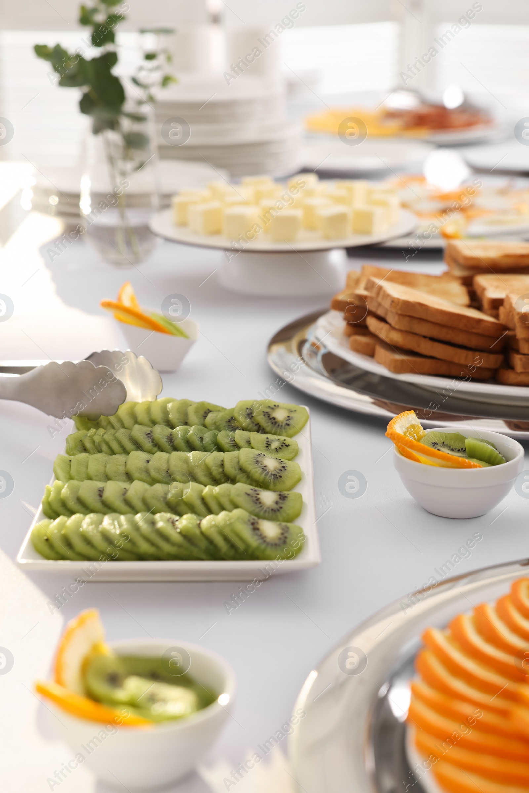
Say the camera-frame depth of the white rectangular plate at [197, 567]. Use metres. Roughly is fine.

About 0.85 metres.

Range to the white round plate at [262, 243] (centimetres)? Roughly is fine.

Maybe 133 centimetres.

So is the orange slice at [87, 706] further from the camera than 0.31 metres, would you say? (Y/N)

Y

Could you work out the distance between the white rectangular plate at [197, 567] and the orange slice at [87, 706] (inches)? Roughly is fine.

It comes to 6 inches.

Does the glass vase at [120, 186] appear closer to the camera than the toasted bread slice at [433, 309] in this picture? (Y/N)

N

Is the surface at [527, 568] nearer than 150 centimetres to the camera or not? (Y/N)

Y

